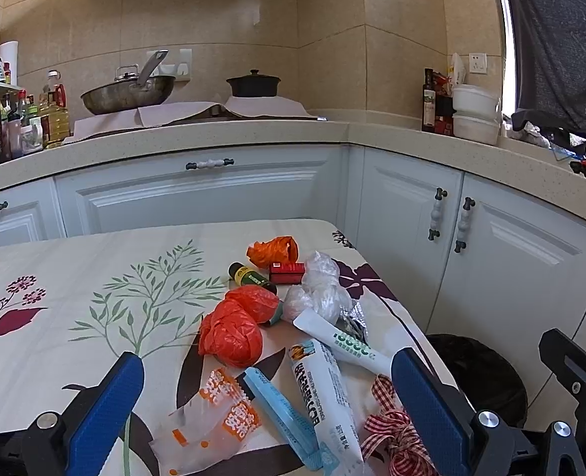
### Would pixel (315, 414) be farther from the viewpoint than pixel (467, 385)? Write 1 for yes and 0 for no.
0

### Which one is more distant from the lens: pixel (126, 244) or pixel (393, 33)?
Pixel (393, 33) is the farther one.

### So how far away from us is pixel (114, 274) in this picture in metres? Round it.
The camera is 0.36 meters from pixel (114, 274).

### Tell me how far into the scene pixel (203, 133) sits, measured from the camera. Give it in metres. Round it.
About 0.68 meters.

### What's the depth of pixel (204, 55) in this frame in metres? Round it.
Roughly 1.09 meters.

